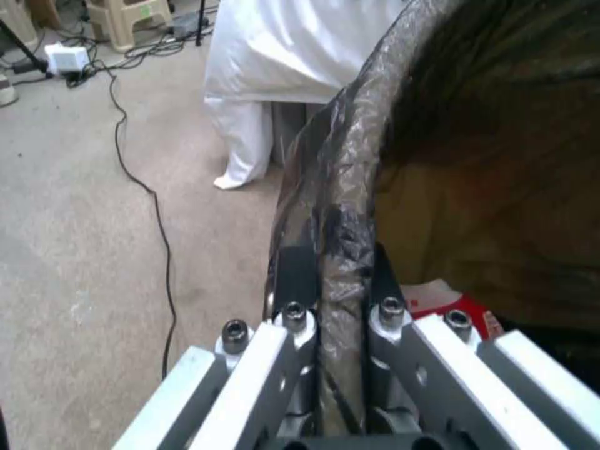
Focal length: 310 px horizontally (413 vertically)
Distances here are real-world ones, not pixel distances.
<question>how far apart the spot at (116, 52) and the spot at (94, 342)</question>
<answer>around 1.493 m</answer>
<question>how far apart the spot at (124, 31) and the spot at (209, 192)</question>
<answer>around 1.245 m</answer>
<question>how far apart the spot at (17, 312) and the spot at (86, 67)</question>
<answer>around 1.138 m</answer>
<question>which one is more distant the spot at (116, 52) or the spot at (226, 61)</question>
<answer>the spot at (116, 52)</answer>
